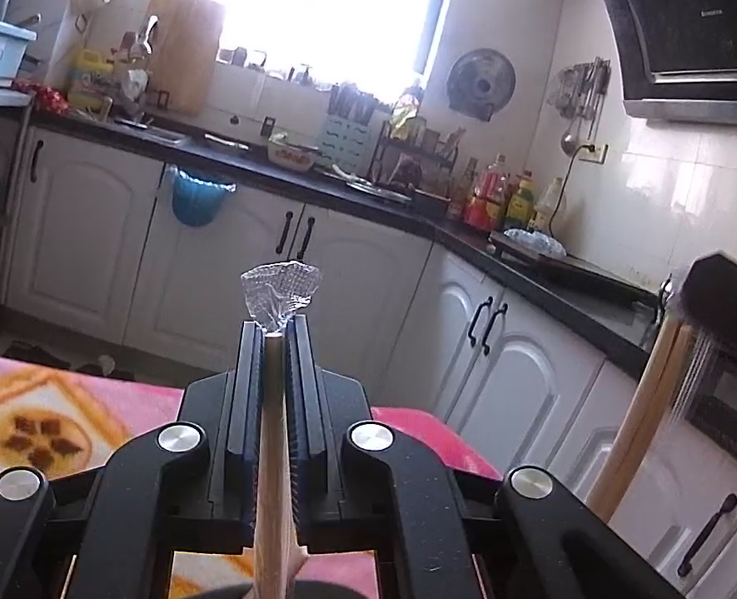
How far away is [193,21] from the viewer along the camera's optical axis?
5.336 feet

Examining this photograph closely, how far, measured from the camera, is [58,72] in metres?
1.418

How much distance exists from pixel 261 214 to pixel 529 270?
2.421ft

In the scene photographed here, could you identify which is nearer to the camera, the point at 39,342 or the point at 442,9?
the point at 39,342

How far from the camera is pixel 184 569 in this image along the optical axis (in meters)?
0.310

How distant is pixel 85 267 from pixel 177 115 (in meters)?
0.722

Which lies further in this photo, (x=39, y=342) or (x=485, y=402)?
(x=39, y=342)

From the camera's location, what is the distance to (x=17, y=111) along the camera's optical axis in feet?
3.564

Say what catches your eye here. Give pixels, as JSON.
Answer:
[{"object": "plastic-wrapped chopstick", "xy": [270, 504]}]

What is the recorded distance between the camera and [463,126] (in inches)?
78.72

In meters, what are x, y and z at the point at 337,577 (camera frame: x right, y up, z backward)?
(-0.013, -0.220, -0.363)

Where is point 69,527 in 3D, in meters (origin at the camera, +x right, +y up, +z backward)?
(-0.041, -0.036, -0.062)

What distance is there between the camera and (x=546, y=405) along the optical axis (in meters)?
0.930

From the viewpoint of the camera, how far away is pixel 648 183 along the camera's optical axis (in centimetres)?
144.3

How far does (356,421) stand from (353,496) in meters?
0.017

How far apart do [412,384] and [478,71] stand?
1.288 m

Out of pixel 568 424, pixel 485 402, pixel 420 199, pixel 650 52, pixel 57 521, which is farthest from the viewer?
pixel 420 199

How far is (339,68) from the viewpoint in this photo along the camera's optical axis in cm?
192.1
